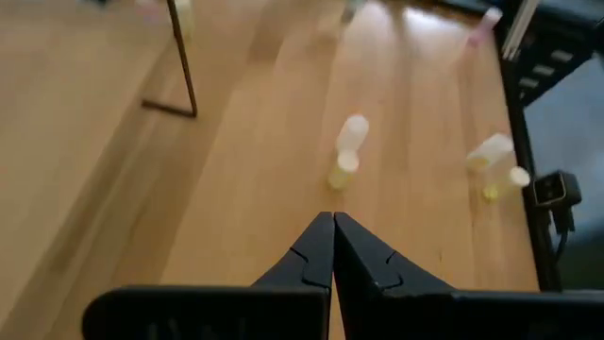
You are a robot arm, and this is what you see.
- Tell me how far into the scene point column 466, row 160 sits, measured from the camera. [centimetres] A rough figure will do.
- It's 48 centimetres away.
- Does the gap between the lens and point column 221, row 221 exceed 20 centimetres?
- Yep.
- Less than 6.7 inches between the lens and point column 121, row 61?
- Nope.
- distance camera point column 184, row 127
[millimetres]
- Point column 184, row 127 sits about 424 millimetres away.
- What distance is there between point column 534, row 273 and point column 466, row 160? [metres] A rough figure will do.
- Just about 0.18 metres.
